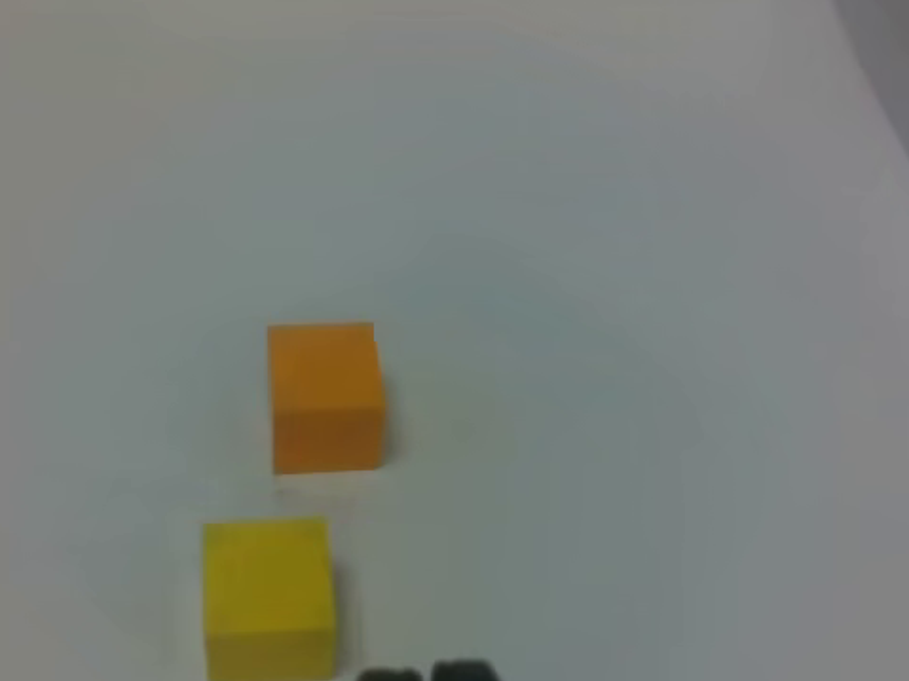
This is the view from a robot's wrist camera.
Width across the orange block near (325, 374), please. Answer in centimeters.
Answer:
4.0 cm
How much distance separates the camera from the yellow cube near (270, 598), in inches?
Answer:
14.1 in
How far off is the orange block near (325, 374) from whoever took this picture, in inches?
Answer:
16.4 in
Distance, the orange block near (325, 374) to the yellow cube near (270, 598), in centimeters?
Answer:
9.4 cm
